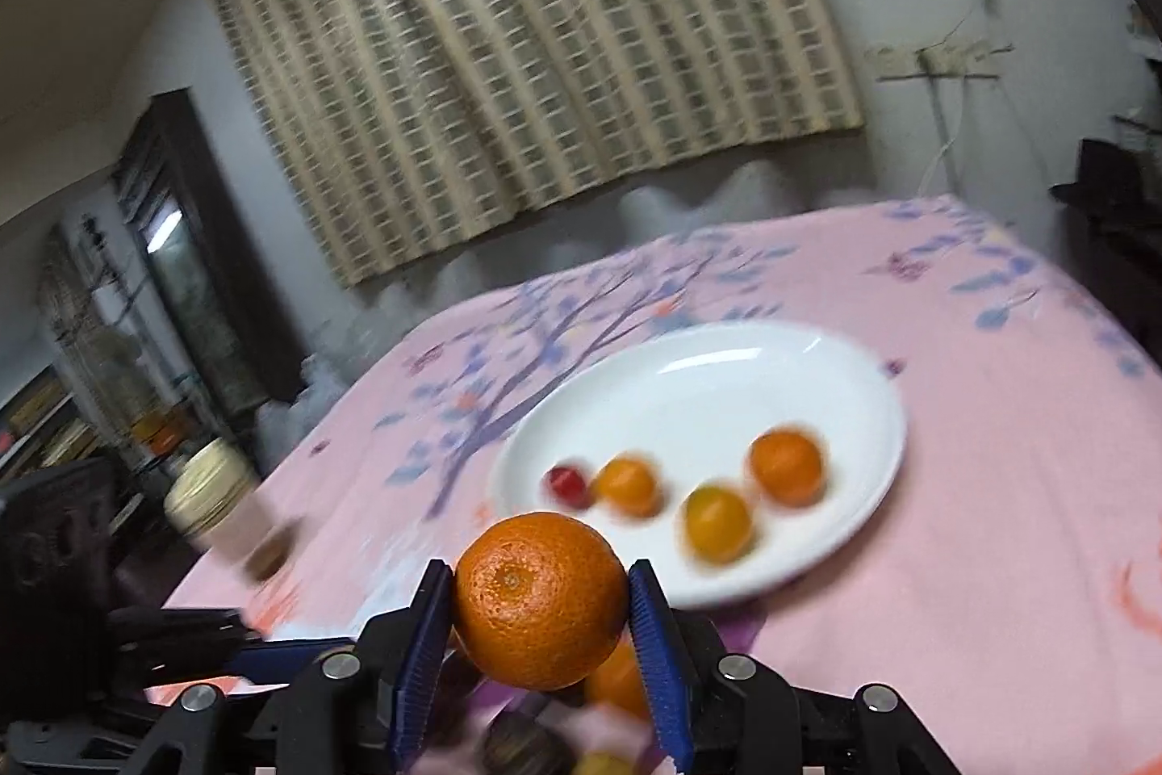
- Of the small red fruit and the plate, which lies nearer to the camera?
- Should be the small red fruit.
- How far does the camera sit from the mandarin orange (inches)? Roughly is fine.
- Depth: 4 in.
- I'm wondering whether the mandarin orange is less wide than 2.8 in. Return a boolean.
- True
